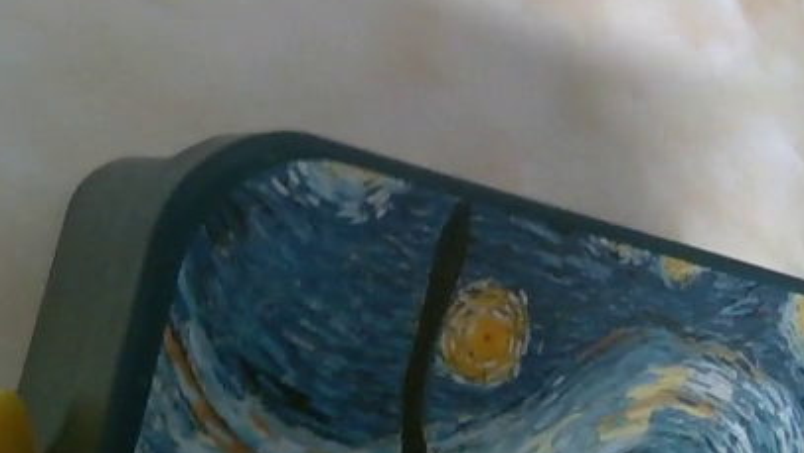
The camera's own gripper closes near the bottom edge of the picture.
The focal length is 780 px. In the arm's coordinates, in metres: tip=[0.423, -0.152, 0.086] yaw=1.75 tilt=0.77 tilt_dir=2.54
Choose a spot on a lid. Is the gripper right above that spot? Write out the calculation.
Lid: at (546, 424)
Going straight down, the gripper lands at: (420, 436)
Gap right in the image ≈ 0.015 m
Gap up in the image ≈ 0.000 m
Image right, in the arm's axes = (cos(yaw), sin(yaw)) = (cos(1.75), sin(1.75)) = (-0.178, 0.984)
Image up, in the arm's axes = (-sin(yaw), cos(yaw)) = (-0.984, -0.178)
Move = gap right · image right + gap up · image up = 0.015 · (-0.178, 0.984) + 0.000 · (-0.984, -0.178) = (-0.003, 0.015) m
New position = tip + move = (0.423, -0.152) + (-0.003, 0.015) = (0.420, -0.137) m
Distance to move = √((-0.003)² + 0.015²) = 0.015 m
Lined up (within 0.02 m)? 0.015 < 0.02, so yes
